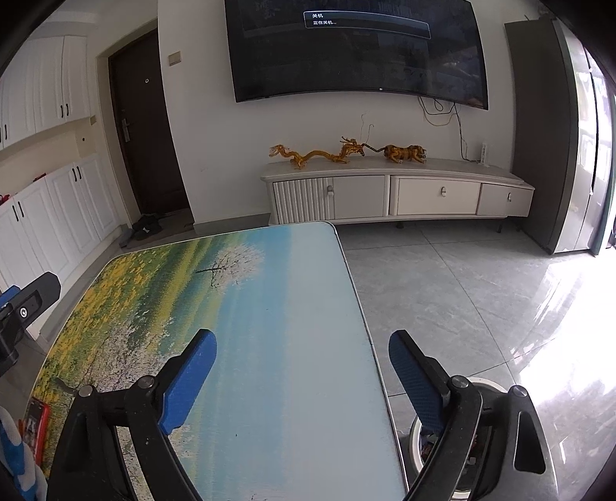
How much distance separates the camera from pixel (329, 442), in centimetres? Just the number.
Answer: 15.5
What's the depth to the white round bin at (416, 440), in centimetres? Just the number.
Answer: 26.6
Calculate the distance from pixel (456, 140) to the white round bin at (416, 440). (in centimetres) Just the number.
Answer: 164.4
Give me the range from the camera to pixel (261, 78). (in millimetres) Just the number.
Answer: 1015
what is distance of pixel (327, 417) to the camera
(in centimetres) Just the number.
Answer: 17.6
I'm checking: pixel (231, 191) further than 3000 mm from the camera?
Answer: Nope.
